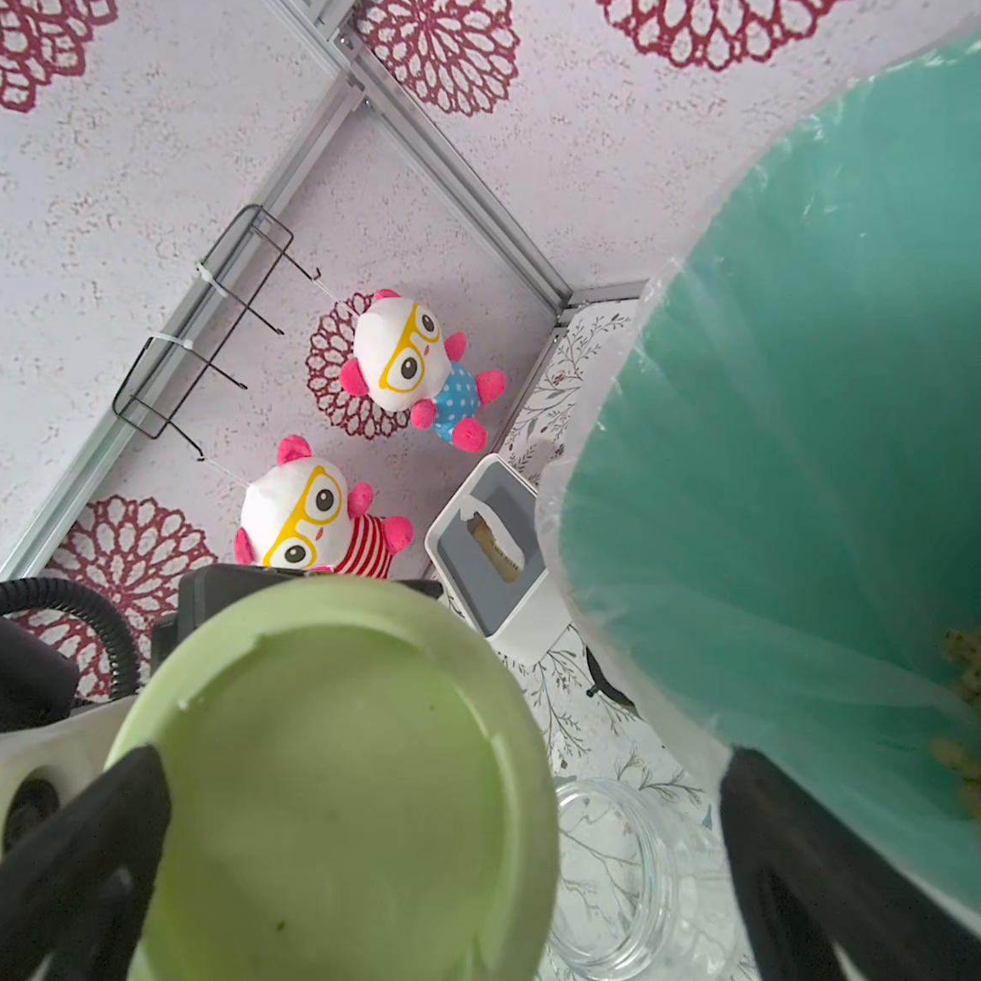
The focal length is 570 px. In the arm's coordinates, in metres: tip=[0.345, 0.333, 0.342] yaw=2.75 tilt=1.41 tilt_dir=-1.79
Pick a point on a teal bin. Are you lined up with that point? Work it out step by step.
Teal bin: at (916, 361)
Spot straight below the gripper: (449, 785)
Error right in the picture ~ 0.119 m
Error up in the picture ~ 0.167 m
Picture right, in the arm's axes = (cos(yaw), sin(yaw)) = (cos(2.75), sin(2.75)) = (-0.924, 0.382)
Picture up, in the arm's axes = (-sin(yaw), cos(yaw)) = (-0.382, -0.924)
Move = error right * picture right + error up * picture up = 0.119 * (-0.924, 0.382) + 0.167 * (-0.382, -0.924) = (-0.174, -0.109) m
Target = tip + move = (0.345, 0.333) + (-0.174, -0.109) = (0.171, 0.224) m
Length of the move = sqrt((-0.174)**2 + (-0.109)**2) = 0.205 m
Lined up (within 0.02 m)? 0.205 >= 0.02, so no
